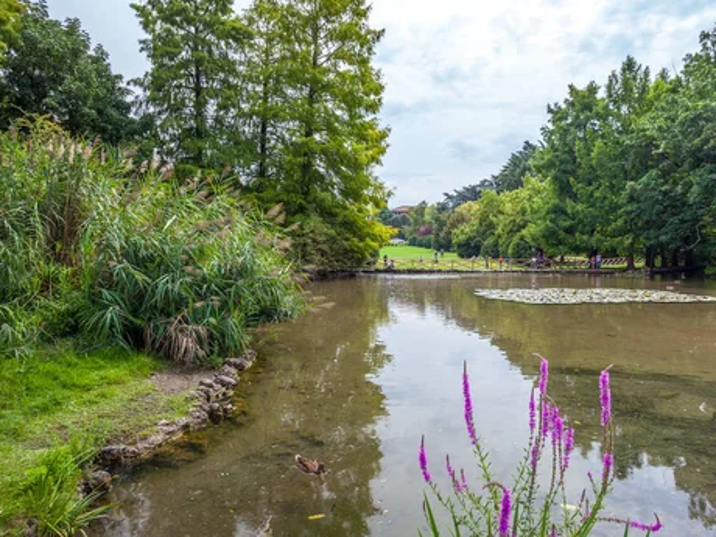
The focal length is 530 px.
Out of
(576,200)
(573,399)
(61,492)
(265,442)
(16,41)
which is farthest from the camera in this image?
(576,200)

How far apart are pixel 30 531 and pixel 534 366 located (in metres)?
6.57

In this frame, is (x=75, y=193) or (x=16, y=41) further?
(x=16, y=41)

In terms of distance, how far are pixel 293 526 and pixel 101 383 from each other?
314 cm

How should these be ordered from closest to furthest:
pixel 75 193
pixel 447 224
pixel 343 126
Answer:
pixel 75 193
pixel 343 126
pixel 447 224

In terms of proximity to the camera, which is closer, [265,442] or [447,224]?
[265,442]

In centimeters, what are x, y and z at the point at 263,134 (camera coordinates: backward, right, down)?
(-2390, -413, -594)

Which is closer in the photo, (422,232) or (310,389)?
(310,389)

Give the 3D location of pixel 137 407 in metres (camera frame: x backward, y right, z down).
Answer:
(-5.35, -2.14, 1.35)

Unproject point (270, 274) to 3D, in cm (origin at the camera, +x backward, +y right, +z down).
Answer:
(-802, -130, 9)

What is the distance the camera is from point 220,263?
7418mm

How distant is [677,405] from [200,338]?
5814 millimetres

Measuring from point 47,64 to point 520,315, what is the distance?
17254 mm

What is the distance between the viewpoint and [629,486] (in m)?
3.92

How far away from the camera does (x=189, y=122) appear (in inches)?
889

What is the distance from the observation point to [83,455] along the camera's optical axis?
4026 millimetres

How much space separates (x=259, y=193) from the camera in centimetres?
2275

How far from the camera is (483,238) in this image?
152 feet

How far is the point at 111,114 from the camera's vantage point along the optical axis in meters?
21.3

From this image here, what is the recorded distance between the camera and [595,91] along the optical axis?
3142 centimetres

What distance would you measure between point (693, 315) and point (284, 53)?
19224 mm

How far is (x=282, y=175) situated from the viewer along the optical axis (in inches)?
934

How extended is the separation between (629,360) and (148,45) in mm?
22305
